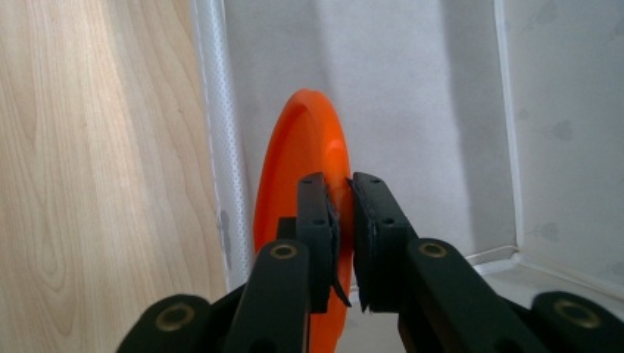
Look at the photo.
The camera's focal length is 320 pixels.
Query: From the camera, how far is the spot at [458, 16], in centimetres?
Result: About 30.6 cm from the camera.
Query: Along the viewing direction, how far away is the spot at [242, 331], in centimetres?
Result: Roughly 5.1 cm from the viewpoint.
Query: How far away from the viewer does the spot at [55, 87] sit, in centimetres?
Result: Around 24.9 cm.
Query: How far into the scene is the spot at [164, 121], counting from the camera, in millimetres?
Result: It's about 264 mm away.
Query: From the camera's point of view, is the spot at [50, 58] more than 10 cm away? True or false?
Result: true
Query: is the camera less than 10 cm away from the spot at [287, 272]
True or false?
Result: true
